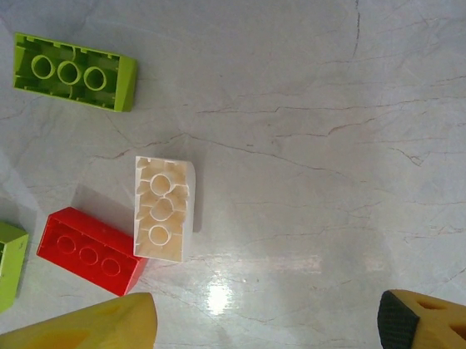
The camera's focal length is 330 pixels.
From the camera's view, which way would the lime green studded plastic brick seen at x=89, y=76 have to be slid to move it toward the gripper, right or left? Format: JSON
Answer: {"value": "right"}
Which side border of the image, left or right, has more space between it and the red lego seen at x=80, y=243? Format: JSON
Answer: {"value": "right"}
To get closer to the red lego seen at x=80, y=243, which way should the gripper slide sideways in the camera's view, right or left? Format: JSON
Answer: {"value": "left"}
To separate the lime green studded plastic brick seen at x=89, y=76 from the gripper, is it good advice to move the lime green studded plastic brick seen at x=89, y=76 toward the camera image's left? Format: JSON
Answer: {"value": "yes"}
